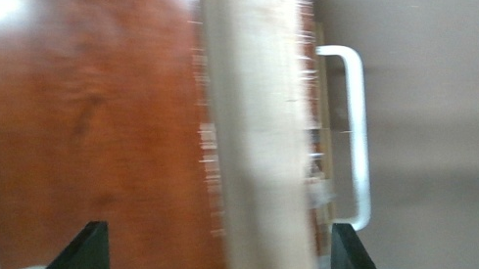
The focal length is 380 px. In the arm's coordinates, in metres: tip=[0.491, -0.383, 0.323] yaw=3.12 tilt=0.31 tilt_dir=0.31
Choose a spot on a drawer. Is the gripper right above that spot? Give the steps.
Drawer: at (258, 143)
Spot straight below the gripper: (293, 119)
Gap right in the picture ≈ -0.033 m
Gap up in the picture ≈ -0.025 m
Picture right, in the arm's axes = (cos(yaw), sin(yaw)) = (cos(3.12), sin(3.12)) = (-1.000, 0.022)
Picture up, in the arm's axes = (-sin(yaw), cos(yaw)) = (-0.022, -1.000)
Move = gap right × picture right + gap up × picture up = -0.033 × (-1.000, 0.022) + (-0.025) × (-0.022, -1.000) = (0.034, 0.024) m
New position = tip + move = (0.491, -0.383) + (0.034, 0.024) = (0.525, -0.359) m
Distance to move = √(0.034² + 0.024²) = 0.042 m
Lined up (within 0.02 m)? 0.042 ≥ 0.02, so no
